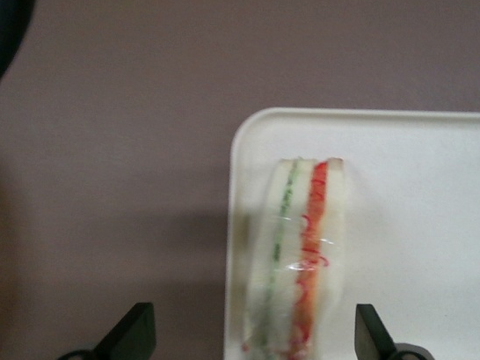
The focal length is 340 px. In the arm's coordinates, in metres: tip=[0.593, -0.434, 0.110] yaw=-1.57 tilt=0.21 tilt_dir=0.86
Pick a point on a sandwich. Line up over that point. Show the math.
Sandwich: at (293, 265)
Where the gripper would land: (277, 277)
Offset right in the picture ~ 0.009 m
Offset up in the picture ~ 0.007 m
Picture right, in the arm's axes = (cos(yaw), sin(yaw)) = (cos(-1.57), sin(-1.57)) = (0.001, -1.000)
Picture up, in the arm's axes = (-sin(yaw), cos(yaw)) = (1.000, 0.001)
Move = offset right * picture right + offset up * picture up = 0.009 * (0.001, -1.000) + 0.007 * (1.000, 0.001) = (0.007, -0.009) m
Target = tip + move = (0.593, -0.434) + (0.007, -0.009) = (0.600, -0.443) m
Length of the move = sqrt(0.007**2 + (-0.009)**2) = 0.011 m
Already lined up (within 0.02 m)? 0.011 < 0.02, so yes
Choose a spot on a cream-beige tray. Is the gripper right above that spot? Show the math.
Cream-beige tray: at (456, 212)
Where the gripper would land: (277, 277)
Offset right in the picture ~ 0.124 m
Offset up in the picture ~ 0.038 m
Picture right, in the arm's axes = (cos(yaw), sin(yaw)) = (cos(-1.57), sin(-1.57)) = (0.001, -1.000)
Picture up, in the arm's axes = (-sin(yaw), cos(yaw)) = (1.000, 0.001)
Move = offset right * picture right + offset up * picture up = 0.124 * (0.001, -1.000) + 0.038 * (1.000, 0.001) = (0.038, -0.124) m
Target = tip + move = (0.593, -0.434) + (0.038, -0.124) = (0.631, -0.558) m
Length of the move = sqrt(0.038**2 + (-0.124)**2) = 0.130 m
Lined up (within 0.02 m)? 0.130 >= 0.02, so no
